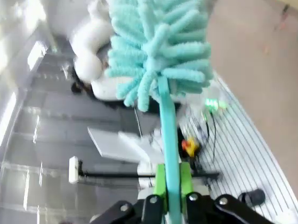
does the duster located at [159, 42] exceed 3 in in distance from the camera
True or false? true
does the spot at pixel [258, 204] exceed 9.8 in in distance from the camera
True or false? true
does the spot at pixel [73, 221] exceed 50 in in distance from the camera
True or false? true
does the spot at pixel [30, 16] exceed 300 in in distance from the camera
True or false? false
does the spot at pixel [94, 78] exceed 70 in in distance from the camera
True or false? false
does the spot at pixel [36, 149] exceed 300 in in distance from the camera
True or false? false
